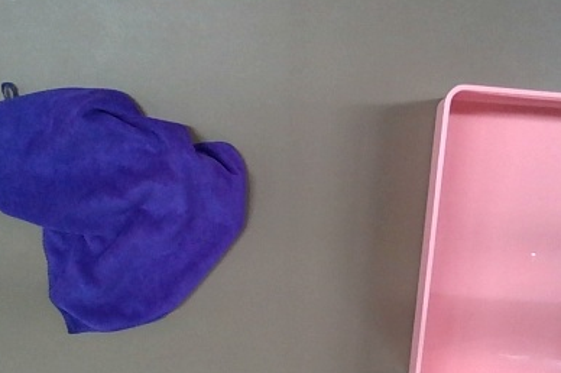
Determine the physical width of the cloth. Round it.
25 cm

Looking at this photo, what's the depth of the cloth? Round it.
56 cm

